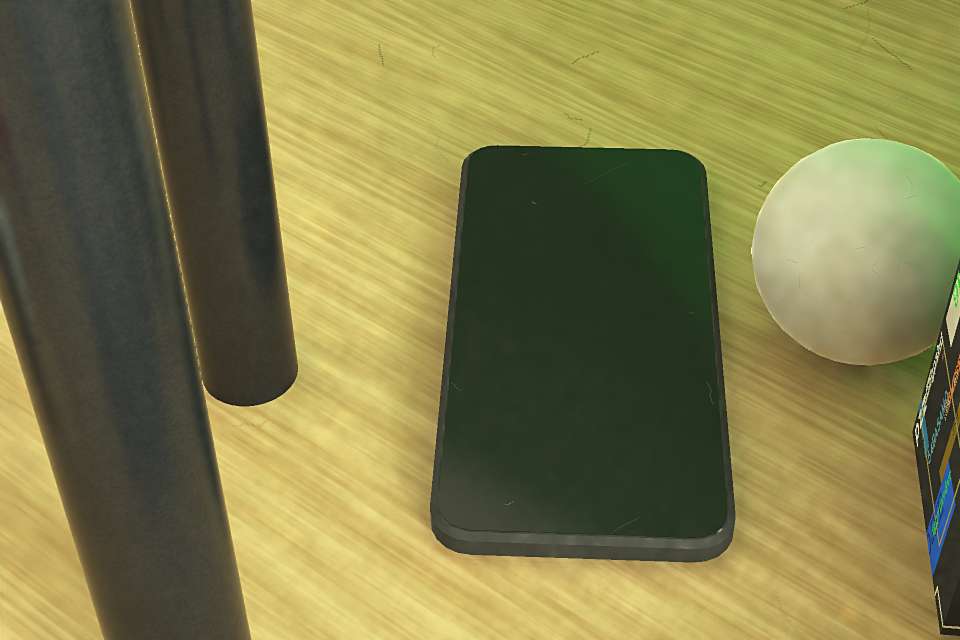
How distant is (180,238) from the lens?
363 mm

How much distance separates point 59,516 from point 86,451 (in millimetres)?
154

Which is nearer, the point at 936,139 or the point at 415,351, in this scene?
the point at 415,351

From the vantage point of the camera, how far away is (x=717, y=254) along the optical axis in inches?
17.16

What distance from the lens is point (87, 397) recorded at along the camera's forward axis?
0.217 m

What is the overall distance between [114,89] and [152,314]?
3.6cm

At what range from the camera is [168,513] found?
238 mm

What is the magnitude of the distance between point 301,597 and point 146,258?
0.163 meters

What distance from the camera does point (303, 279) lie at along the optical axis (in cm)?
43.0

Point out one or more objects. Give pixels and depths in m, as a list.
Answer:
- phone [583,361]: 0.395 m

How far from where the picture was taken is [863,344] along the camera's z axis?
37.7cm

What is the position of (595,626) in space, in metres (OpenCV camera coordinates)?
(0.026, 0.068, 0.347)

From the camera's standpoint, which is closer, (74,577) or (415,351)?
(74,577)

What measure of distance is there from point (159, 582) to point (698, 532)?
14.8cm

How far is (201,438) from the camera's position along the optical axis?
0.237 m

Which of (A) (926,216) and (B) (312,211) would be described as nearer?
(A) (926,216)

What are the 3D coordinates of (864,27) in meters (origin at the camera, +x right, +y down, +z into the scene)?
(0.127, -0.096, 0.516)

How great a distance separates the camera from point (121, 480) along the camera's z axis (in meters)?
0.229
